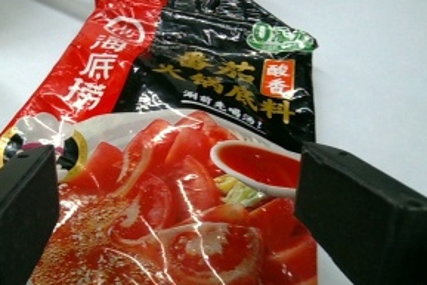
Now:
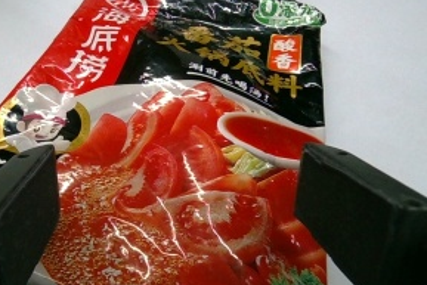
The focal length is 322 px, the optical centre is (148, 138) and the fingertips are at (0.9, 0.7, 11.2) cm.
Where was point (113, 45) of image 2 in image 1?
[110, 72]
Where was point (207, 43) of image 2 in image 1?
[202, 69]
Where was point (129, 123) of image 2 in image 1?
[125, 152]
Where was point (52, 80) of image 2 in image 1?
[50, 108]
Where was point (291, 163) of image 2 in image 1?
[283, 191]
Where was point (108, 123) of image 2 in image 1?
[105, 151]
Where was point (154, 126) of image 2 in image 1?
[149, 155]
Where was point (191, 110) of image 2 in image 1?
[185, 139]
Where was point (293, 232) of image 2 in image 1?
[284, 261]
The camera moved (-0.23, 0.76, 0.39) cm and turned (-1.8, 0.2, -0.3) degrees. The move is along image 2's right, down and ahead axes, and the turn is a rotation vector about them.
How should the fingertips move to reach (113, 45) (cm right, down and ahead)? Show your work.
In image 1: (110, 72)
Lens distortion: small
Corrected for the turn = (110, 72) rotated by (1.8, -0.2, 0.3) degrees = (109, 61)
Disparity in y = 61 - 45 = 16 px
Pixels from centre = 61 - 138 = -77 px
Depth = (focal length * move down - pixels from centre * move ahead) / disparity = (322 * 0.76 - (-77) * 0.39) / 16 = (244.72 - (-30.03)) / 16 = 274.75 / 16 = 17.2 cm
Right of the camera = (x - centre x) * depth / focal length = (113 - 148) * 17.2 / 322 = -1.9 cm
Down from the camera = (y - centre y) * depth / focal length = (45 - 138) * 17.2 / 322 = -5.0 cm
From the fingertips = (right, down, depth) - fingertips = (-1.9, -5.0, 17.2) - (0.9, 0.7, 11.2) = (-2.8, -5.7, 6.0) cm
Would closing now pinch that exact spot? no
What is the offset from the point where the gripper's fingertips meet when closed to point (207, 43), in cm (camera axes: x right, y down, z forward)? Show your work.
In image 1: (202, 69)
Lens distortion: small
Corrected for the turn = (202, 69) rotated by (1.8, -0.2, 0.3) degrees = (202, 59)
Disparity in y = 59 - 43 = 16 px
Pixels from centre = 59 - 138 = -79 px
Depth = (focal length * move down - pixels from centre * move ahead) / disparity = (322 * 0.76 - (-79) * 0.39) / 16 = (244.72 - (-30.81)) / 16 = 275.53 / 16 = 17.2 cm
Right of the camera = (x - centre x) * depth / focal length = (207 - 148) * 17.2 / 322 = 3.2 cm
Down from the camera = (y - centre y) * depth / focal length = (43 - 138) * 17.2 / 322 = -5.1 cm
From the fingertips = (right, down, depth) - fingertips = (3.2, -5.1, 17.2) - (0.9, 0.7, 11.2) = (2.3, -5.8, 6.0) cm
Would closing now pinch that exact spot? no
